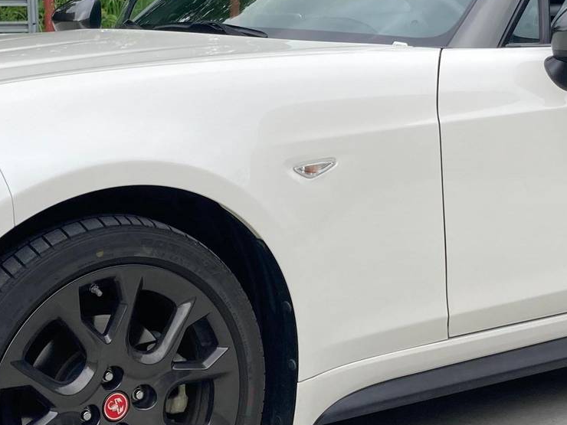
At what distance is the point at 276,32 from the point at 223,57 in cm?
51

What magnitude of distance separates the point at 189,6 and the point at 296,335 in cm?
134

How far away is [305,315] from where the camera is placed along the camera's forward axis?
2.59 m

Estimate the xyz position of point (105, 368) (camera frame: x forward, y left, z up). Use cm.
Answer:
(231, 33, -29)

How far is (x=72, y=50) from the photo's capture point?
9.56 feet

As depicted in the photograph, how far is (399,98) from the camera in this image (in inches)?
106

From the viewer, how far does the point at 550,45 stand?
9.91 ft

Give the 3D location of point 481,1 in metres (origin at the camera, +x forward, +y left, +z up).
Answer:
(2.98, -0.47, 0.51)

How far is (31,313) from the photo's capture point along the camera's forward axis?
2205mm

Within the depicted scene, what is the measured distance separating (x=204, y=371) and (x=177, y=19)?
1.40m

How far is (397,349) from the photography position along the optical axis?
2.77m

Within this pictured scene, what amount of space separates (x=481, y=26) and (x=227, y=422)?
1121mm

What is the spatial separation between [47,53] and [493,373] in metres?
1.29

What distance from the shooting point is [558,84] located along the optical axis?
116 inches

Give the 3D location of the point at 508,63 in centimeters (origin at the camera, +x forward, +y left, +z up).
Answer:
(290, -52, 35)

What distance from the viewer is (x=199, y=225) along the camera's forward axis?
259 centimetres

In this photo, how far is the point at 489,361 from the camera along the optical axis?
9.78 feet
